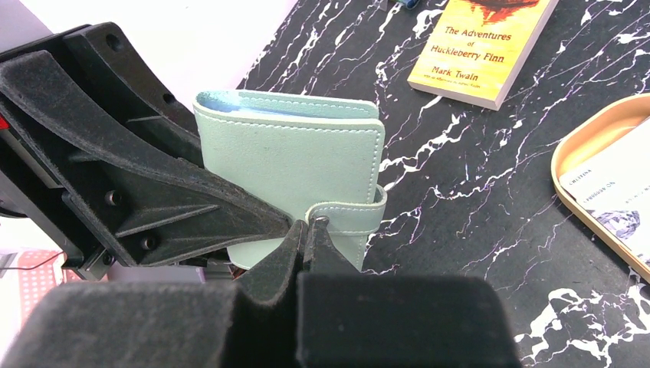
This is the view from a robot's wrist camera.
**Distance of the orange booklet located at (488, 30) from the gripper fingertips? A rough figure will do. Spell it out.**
thirty-two centimetres

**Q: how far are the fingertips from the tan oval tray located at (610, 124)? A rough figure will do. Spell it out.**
twenty-seven centimetres

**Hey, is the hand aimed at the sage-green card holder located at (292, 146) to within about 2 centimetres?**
no

